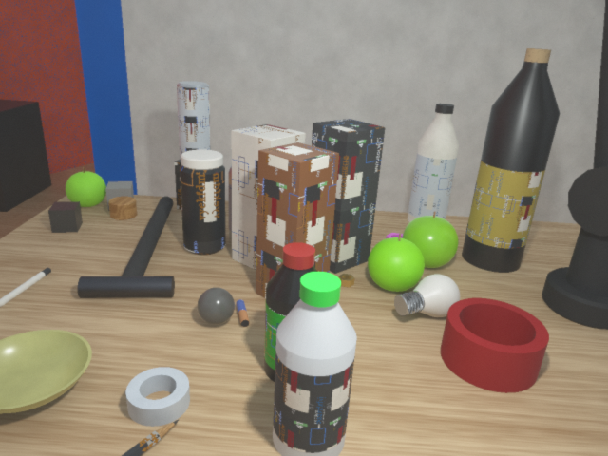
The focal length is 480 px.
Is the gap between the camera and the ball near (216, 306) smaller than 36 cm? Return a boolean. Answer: false
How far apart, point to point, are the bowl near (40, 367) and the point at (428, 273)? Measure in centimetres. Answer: 50.3 cm
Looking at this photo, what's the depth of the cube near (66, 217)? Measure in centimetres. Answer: 75.4 cm
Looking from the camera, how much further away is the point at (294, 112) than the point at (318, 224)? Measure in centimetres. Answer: 64.1 cm
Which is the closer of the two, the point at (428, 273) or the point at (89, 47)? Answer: the point at (428, 273)
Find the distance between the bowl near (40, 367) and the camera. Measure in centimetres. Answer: 46.9 cm
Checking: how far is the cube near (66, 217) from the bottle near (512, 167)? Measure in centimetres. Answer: 66.8 cm
